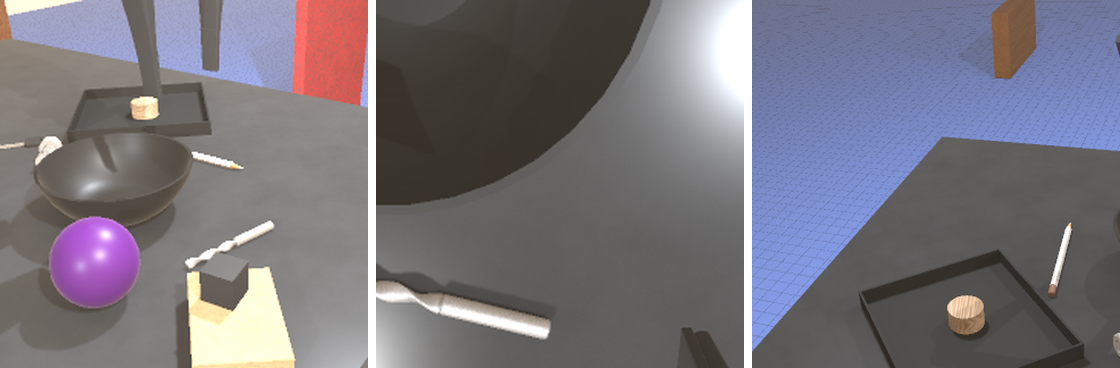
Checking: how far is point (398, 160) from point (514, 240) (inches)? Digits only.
2.5
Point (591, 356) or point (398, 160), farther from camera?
point (591, 356)
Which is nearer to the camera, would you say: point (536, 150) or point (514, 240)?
point (536, 150)
